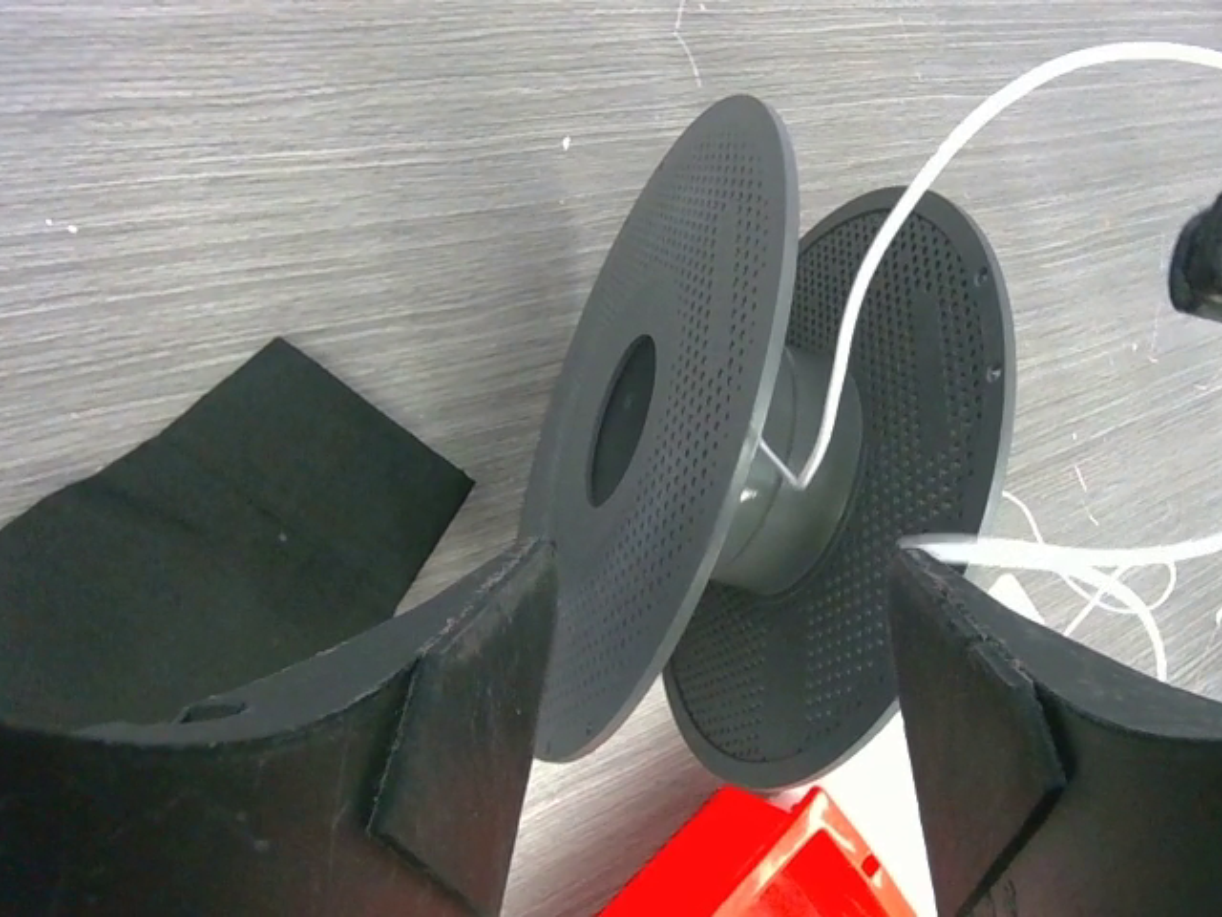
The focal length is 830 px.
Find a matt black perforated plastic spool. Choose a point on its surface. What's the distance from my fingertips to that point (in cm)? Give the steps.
Where the fingertips would meet: at (719, 563), depth ≈ 14.9 cm
Matt black perforated plastic spool: at (695, 277), depth ≈ 20.2 cm
Forward = object depth - fingertip depth = 20.2 - 14.9 = 5.3 cm
Right of the fingertips ≈ -0.7 cm
Down from the fingertips ≈ -6.3 cm
Straight-line distance = √(forward² + right² + down²) = √(5.3² + (-0.7)² + (-6.3)²) = 8.3 cm
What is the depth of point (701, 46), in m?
0.406
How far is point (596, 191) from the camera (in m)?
0.370
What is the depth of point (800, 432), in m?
0.235
